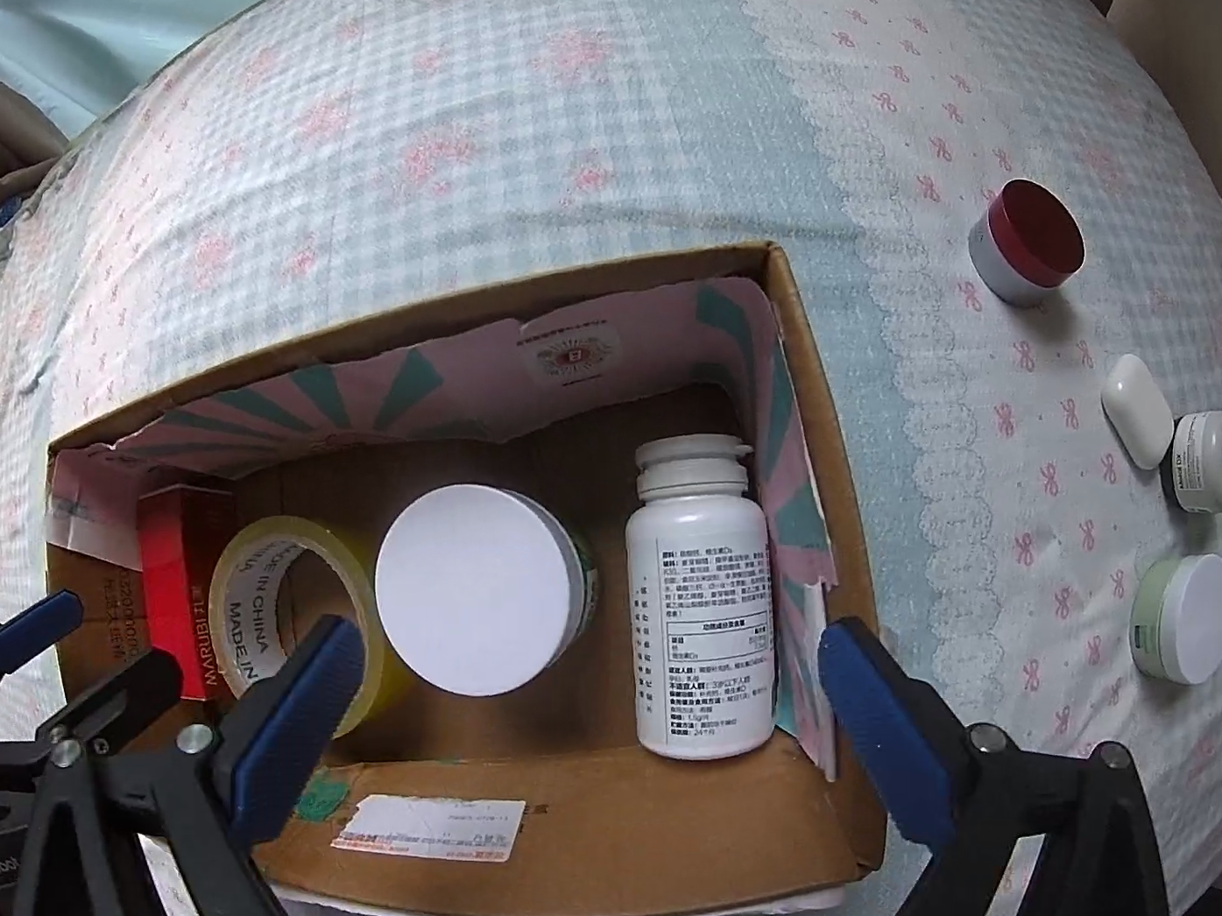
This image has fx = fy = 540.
Which half of the photo, right or left, would you crop off to keep the part of the open cardboard box @ column 842, row 485?

left

If a robot misplaced the white pill bottle @ column 697, row 608 onto the tape roll @ column 286, row 616's location, which direction in the image fixes it, left or right?

right

In the camera image, which one lacks the other on its right side: the tape roll @ column 286, row 616 or the white-lidded green jar @ column 474, row 586?

the white-lidded green jar

